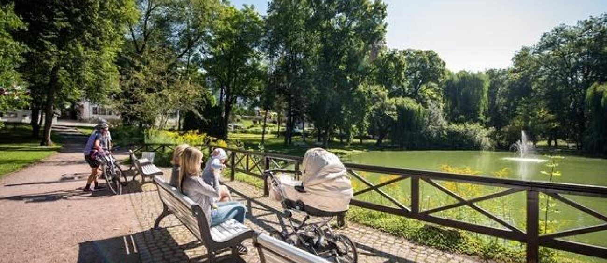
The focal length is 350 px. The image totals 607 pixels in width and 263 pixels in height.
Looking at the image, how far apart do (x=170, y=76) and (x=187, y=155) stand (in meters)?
16.4

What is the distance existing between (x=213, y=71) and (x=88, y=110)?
42.9 metres

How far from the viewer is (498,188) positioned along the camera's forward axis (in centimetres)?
1099

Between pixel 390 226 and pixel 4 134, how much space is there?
33769 millimetres

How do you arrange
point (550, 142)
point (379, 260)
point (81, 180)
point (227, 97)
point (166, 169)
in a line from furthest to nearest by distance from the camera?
1. point (550, 142)
2. point (227, 97)
3. point (166, 169)
4. point (81, 180)
5. point (379, 260)

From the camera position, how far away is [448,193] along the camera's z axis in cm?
569

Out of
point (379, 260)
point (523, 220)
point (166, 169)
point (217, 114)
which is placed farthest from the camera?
point (217, 114)

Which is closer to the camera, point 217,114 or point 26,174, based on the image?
point 26,174

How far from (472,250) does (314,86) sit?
27175 mm

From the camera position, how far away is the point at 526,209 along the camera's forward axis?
472 centimetres

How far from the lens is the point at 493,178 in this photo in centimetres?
505

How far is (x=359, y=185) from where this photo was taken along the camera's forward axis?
444 inches

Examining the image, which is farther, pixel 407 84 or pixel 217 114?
pixel 407 84

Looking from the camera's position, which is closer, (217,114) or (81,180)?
(81,180)

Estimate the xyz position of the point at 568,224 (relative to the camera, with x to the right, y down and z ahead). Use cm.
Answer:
(680, 237, 895)

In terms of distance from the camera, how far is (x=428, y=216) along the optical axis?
231 inches

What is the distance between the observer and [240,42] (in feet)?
120

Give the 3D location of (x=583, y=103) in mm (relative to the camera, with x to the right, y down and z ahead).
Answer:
(33211, -3346, 41375)

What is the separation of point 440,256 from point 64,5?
75.5ft

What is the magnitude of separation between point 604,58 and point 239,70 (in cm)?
4320

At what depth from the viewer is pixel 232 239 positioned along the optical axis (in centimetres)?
402

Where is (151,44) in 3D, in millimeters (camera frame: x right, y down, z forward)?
(-12937, -7412, 29734)

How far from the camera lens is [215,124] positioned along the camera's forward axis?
30984 millimetres
